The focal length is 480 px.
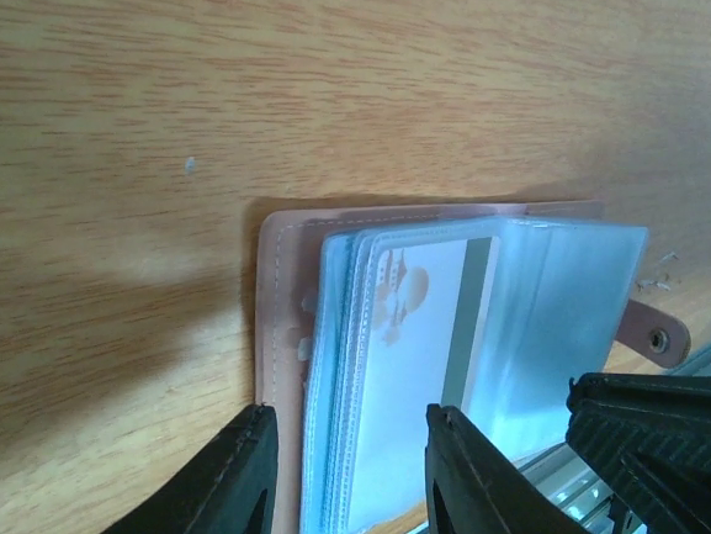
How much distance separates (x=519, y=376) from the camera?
17.4 centimetres

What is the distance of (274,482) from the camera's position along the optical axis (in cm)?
9.3

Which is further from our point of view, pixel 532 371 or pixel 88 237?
pixel 532 371

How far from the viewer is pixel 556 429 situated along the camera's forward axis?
0.646 feet

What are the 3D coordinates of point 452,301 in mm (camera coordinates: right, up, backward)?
(29, -10, -143)

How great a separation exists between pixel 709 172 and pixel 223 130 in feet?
0.944

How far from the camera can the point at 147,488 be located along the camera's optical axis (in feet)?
0.372

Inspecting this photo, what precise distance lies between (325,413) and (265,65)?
8.6 centimetres

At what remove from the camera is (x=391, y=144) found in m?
0.129

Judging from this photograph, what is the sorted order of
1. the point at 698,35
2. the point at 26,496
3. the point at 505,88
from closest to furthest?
the point at 26,496 < the point at 505,88 < the point at 698,35

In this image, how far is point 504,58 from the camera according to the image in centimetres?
14.6

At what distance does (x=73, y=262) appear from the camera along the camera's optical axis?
0.090 metres

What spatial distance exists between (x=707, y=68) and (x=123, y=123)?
26.8 cm

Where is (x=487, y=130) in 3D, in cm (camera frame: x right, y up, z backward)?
(4.1, 4.3, -15.0)

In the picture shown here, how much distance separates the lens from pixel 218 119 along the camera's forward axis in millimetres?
99

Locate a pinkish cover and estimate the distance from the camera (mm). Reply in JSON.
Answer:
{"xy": [280, 339], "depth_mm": 125}

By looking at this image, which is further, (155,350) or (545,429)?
(545,429)

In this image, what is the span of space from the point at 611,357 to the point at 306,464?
0.200 metres
